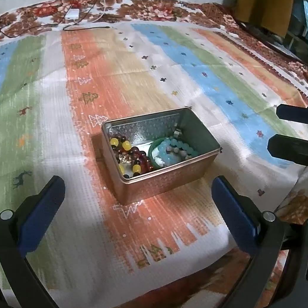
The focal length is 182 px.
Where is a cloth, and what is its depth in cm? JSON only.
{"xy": [46, 116], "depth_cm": 31.5}
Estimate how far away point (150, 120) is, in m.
0.265
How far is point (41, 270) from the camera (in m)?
0.139
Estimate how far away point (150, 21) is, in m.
0.804
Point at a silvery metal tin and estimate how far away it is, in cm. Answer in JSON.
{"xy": [164, 169], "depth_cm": 19.6}
